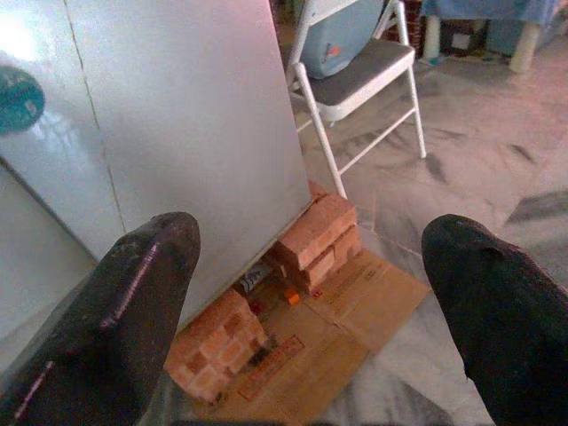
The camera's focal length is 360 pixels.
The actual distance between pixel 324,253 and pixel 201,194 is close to 37.6 centimeters.
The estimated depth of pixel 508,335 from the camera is 6.8 centimeters.
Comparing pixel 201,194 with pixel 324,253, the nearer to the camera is pixel 201,194.
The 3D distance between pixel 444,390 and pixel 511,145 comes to 84.8 centimeters.
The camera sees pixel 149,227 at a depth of 8.6 centimeters.
